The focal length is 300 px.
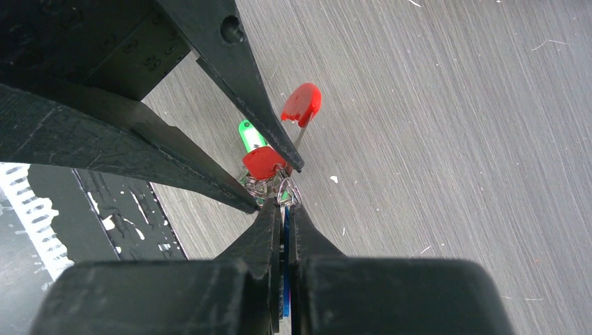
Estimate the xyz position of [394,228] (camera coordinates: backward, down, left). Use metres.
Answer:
(-0.378, 0.072, -0.128)

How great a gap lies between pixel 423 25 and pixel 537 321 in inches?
17.11

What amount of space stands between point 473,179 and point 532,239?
126 mm

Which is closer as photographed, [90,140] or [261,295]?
[261,295]

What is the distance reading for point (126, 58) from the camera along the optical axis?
0.108 metres

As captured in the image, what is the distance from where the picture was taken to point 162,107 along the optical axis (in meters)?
0.326

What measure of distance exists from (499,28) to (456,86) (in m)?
0.101

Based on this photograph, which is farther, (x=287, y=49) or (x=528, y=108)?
(x=528, y=108)

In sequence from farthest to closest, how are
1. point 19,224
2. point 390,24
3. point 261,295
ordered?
point 390,24
point 19,224
point 261,295

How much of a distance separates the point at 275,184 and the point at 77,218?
0.860ft

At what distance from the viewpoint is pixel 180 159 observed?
0.112m

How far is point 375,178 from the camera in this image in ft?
1.216

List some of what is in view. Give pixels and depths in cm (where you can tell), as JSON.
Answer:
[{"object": "blue tag", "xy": [286, 231], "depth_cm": 10.6}, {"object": "ring", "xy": [290, 189]}, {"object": "green tag", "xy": [248, 133]}]

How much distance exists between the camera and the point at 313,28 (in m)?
0.351

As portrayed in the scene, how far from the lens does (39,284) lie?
0.308 metres

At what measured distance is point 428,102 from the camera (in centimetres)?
38.0

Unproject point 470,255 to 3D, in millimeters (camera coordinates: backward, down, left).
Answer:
(-398, 112, -236)

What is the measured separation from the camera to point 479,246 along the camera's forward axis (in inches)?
15.72
